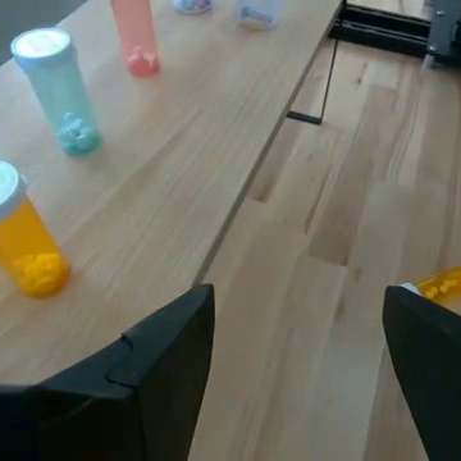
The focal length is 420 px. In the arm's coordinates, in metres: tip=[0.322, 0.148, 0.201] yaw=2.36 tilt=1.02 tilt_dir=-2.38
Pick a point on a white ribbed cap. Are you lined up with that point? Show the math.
White ribbed cap: pixel (42, 49)
Where the gripper would land if lowered straight down: below the picture
Error right in the picture ≈ -0.117 m
Error up in the picture ≈ 0.136 m
Picture right, in the arm's axes = (cos(yaw), sin(yaw)) = (cos(2.36), sin(2.36)) = (-0.710, 0.704)
Picture up, in the arm's axes = (-sin(yaw), cos(yaw)) = (-0.704, -0.710)
Move = error right · picture right + error up · picture up = -0.117 · (-0.710, 0.704) + 0.136 · (-0.704, -0.710) = (-0.013, -0.179) m
Target = tip + move = (0.322, 0.148) + (-0.013, -0.179) = (0.309, -0.031) m
Length of the move = √((-0.013)² + (-0.179)²) = 0.179 m
Lined up (within 0.02 m)? 0.179 ≥ 0.02, so no
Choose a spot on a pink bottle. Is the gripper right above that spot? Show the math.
Pink bottle: pixel (142, 59)
Where the gripper would land if lowered straight down: below the picture
Error right in the picture ≈ -0.095 m
Error up in the picture ≈ 0.217 m
Picture right, in the arm's axes = (cos(yaw), sin(yaw)) = (cos(2.36), sin(2.36)) = (-0.710, 0.704)
Picture up, in the arm's axes = (-sin(yaw), cos(yaw)) = (-0.704, -0.710)
Move = error right · picture right + error up · picture up = -0.095 · (-0.710, 0.704) + 0.217 · (-0.704, -0.710) = (-0.085, -0.221) m
Target = tip + move = (0.322, 0.148) + (-0.085, -0.221) = (0.237, -0.073) m
Length of the move = √((-0.085)² + (-0.221)²) = 0.237 m
Lined up (within 0.02 m)? 0.237 ≥ 0.02, so no
